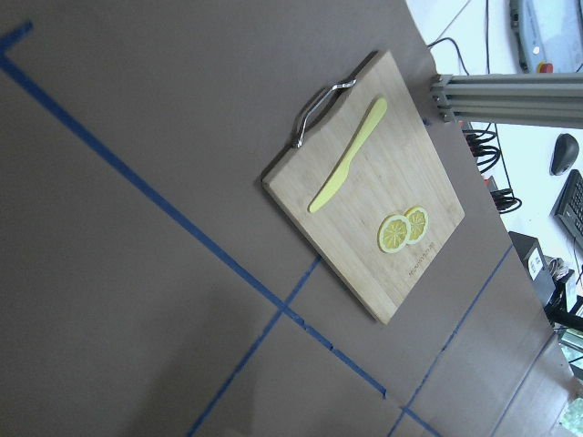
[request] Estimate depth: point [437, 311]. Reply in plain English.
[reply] The camera depth at point [437, 311] is 77.3 cm.
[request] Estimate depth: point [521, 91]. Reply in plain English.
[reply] The camera depth at point [521, 91] is 51.1 cm.
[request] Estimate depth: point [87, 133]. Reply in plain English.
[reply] The camera depth at point [87, 133] is 38.5 cm.
